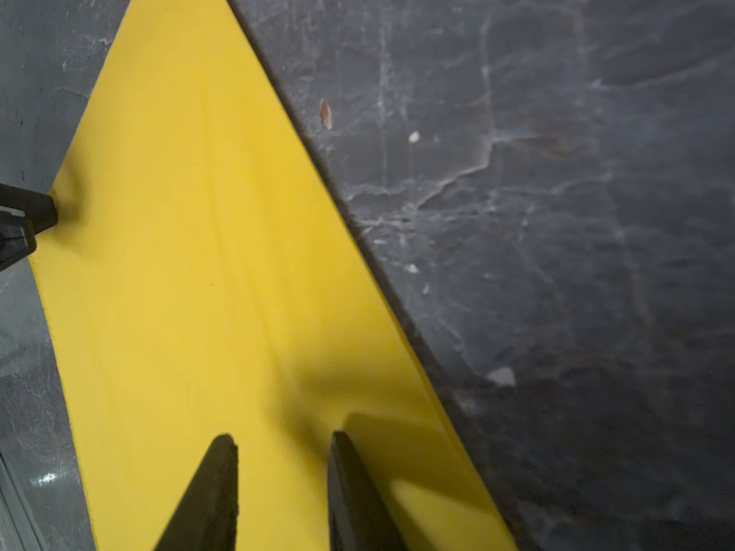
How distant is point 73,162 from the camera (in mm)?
168

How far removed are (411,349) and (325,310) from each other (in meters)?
0.022

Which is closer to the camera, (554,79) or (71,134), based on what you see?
(554,79)

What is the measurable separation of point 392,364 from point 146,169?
0.113 meters

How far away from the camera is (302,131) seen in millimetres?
99

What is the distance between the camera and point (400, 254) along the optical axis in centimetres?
8.9

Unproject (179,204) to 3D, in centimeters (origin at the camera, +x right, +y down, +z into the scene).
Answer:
(-6.5, -2.3, 12.5)

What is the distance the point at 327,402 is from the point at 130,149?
120 mm

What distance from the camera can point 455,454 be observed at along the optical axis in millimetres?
87

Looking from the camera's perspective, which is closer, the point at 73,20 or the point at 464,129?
the point at 464,129

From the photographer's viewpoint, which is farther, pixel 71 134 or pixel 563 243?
pixel 71 134

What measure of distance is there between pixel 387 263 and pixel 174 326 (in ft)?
0.284

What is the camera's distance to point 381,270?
0.092m

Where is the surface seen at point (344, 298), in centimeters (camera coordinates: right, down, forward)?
(-0.6, 0.5, 9.6)

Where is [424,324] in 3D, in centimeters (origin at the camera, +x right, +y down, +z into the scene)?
(1.1, 0.9, 8.8)

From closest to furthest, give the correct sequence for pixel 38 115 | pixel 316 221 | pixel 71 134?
1. pixel 316 221
2. pixel 71 134
3. pixel 38 115

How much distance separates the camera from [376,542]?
0.068 m

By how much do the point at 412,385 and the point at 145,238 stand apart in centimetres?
11.2

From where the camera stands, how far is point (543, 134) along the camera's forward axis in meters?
0.074

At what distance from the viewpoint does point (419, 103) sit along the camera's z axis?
0.274 feet

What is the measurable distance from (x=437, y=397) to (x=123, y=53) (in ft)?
0.536

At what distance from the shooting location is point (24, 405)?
0.783 ft

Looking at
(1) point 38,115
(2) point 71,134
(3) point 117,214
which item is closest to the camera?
(3) point 117,214
